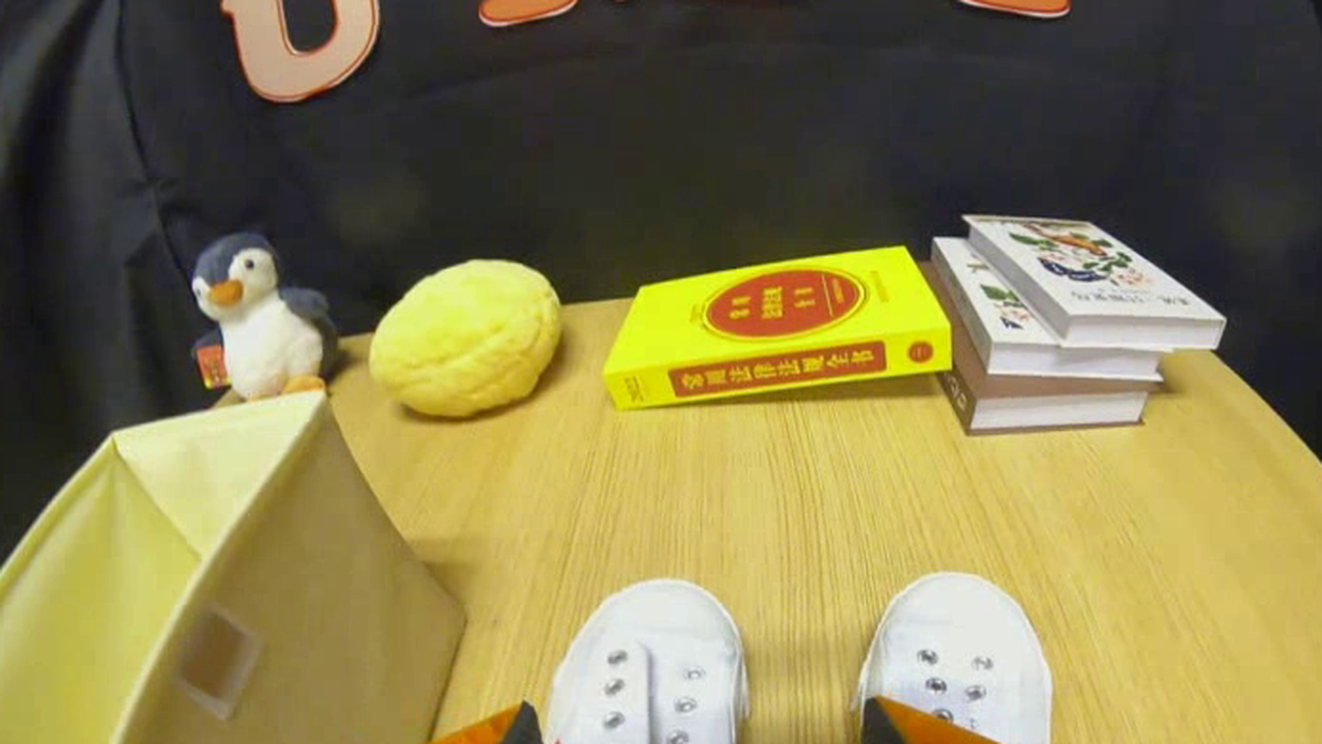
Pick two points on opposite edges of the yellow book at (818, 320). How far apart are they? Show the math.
Physical size ≈ 25.9 cm
Opposite edges: (612, 346), (942, 305)
Size in pixels = √((942 - 612)² + (346 - 305)²) = 333 px
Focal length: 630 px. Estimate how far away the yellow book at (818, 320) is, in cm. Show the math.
Depth = focal length · physical size / size in pixels = 630 · 25.9 / 333 = 49.0 cm
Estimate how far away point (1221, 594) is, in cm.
25.3
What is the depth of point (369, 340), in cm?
68.9
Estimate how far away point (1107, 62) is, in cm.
45.3
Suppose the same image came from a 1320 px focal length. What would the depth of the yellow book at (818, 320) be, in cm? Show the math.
Depth = focal length · physical size / size in pixels = 1320 · 25.9 / 333 = 102.7 cm
